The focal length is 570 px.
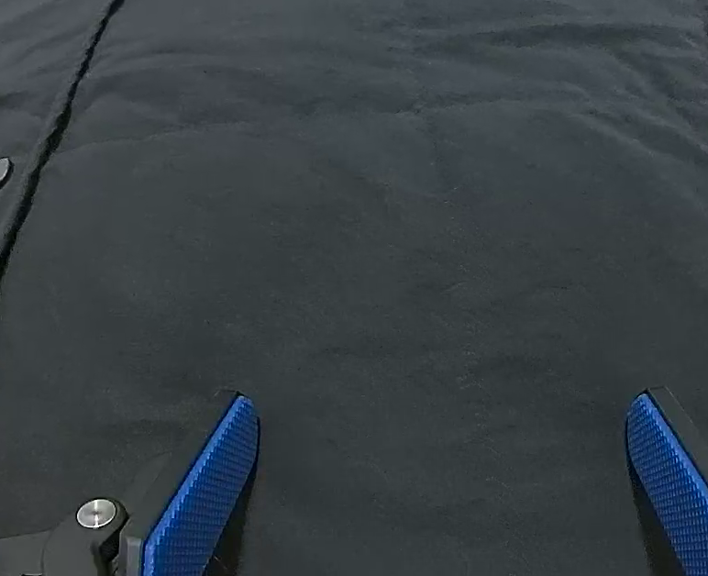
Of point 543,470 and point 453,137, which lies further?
point 453,137

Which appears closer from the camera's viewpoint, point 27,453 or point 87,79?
point 27,453

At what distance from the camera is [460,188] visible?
0.15 meters

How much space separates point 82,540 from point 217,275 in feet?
0.25

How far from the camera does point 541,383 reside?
0.378 feet

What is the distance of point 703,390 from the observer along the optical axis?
0.362ft

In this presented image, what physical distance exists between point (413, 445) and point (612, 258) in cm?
6.9

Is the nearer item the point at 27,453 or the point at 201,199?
the point at 27,453

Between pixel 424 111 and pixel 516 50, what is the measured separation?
48 millimetres

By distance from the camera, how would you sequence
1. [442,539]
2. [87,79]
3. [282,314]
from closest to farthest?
[442,539] → [282,314] → [87,79]

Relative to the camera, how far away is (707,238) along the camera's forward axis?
13.3 centimetres

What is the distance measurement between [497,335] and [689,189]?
0.08 meters

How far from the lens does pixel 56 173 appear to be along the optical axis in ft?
0.52

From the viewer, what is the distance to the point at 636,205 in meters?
0.14

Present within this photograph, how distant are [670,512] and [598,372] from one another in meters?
0.04

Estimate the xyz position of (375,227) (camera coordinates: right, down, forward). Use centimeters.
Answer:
(0.5, -1.5, 14.0)

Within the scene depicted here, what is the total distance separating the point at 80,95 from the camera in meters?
0.18

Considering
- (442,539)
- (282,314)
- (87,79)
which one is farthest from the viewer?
(87,79)

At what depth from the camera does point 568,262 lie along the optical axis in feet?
0.43

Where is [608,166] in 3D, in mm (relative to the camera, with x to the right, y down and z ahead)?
(72, -35, 148)

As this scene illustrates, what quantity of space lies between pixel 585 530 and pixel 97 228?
0.14m

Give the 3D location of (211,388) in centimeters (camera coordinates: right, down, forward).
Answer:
(-3.1, 2.2, 12.0)

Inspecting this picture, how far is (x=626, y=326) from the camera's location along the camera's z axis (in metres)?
0.12
